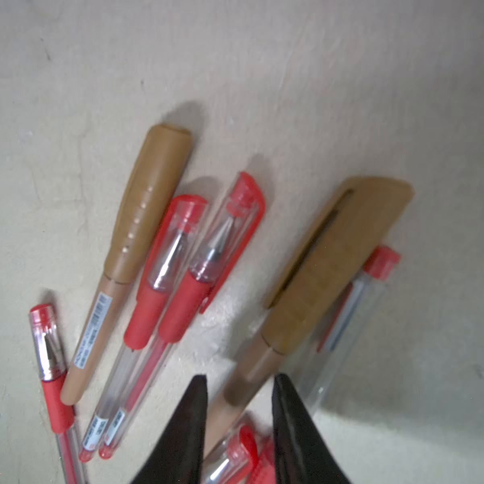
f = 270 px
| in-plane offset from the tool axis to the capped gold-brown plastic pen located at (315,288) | right: 0.022 metres, up: 0.040 metres |
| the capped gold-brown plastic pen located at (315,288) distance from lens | 0.078 metres |
